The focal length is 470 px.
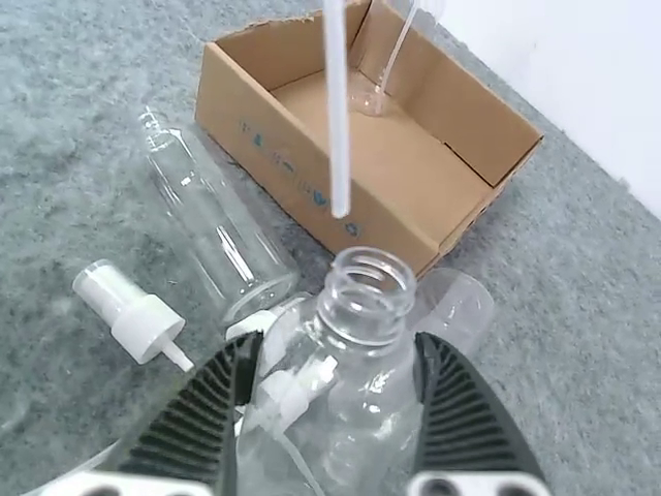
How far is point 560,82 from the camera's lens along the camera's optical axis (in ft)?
1.348

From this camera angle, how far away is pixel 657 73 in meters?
0.365

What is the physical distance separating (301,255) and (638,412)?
210 mm

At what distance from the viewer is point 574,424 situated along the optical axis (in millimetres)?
245

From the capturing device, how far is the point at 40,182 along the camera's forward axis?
21.6cm

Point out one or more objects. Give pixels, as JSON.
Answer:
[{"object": "clear plastic bottle", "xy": [364, 295]}]

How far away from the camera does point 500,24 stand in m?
0.420

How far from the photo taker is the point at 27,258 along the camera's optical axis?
197 mm

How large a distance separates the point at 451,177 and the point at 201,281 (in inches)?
7.12

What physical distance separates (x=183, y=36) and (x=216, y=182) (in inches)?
5.28

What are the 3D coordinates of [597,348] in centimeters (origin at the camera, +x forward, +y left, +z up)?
(27.9, -16.1, -6.1)

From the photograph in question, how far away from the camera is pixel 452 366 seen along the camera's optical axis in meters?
0.110

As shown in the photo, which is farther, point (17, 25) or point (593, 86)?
point (593, 86)

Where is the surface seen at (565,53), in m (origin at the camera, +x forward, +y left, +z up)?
(0.399, -0.203, 0.163)

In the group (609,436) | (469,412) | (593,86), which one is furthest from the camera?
(593,86)

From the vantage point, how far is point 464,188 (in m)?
0.308

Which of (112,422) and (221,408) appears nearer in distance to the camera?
(221,408)

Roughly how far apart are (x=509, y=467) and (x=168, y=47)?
296mm
